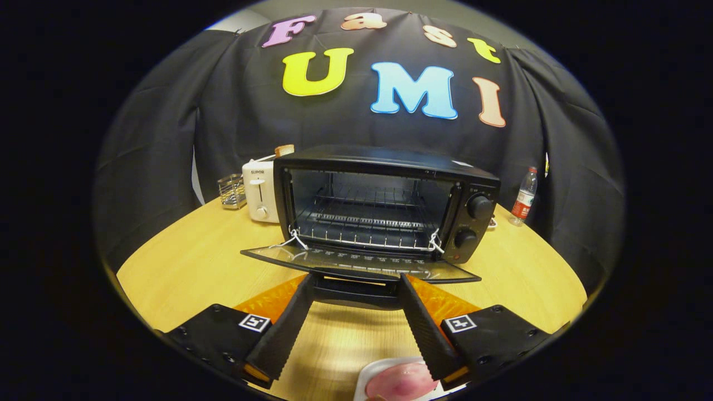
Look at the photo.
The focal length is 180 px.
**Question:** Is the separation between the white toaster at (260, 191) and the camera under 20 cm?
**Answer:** No

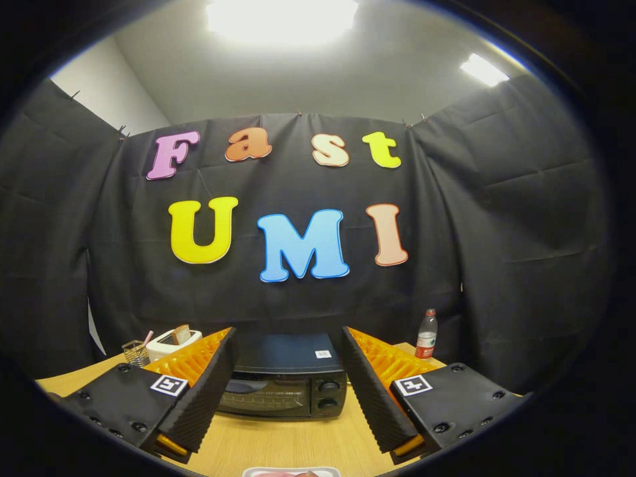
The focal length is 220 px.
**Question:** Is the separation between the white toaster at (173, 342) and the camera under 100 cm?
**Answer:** Yes

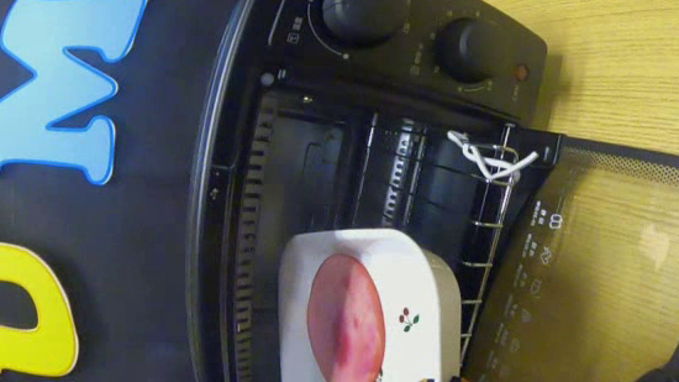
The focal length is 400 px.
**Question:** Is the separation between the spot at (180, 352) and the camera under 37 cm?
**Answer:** No

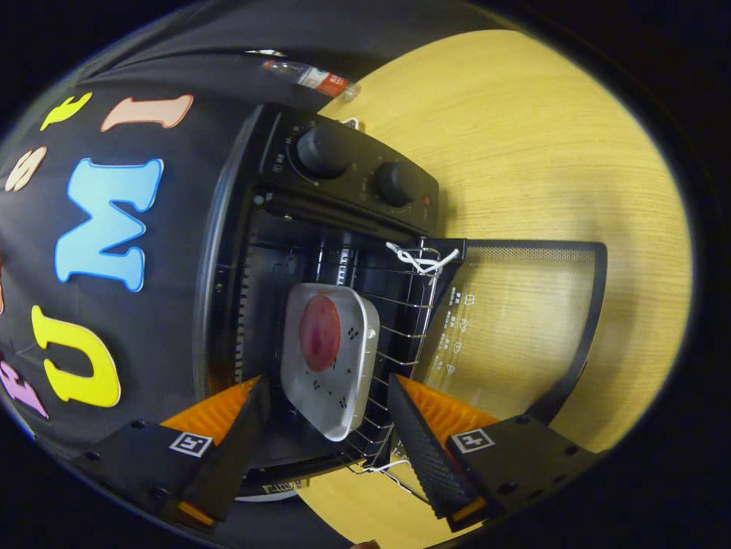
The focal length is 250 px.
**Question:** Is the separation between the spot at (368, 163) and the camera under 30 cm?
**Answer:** Yes

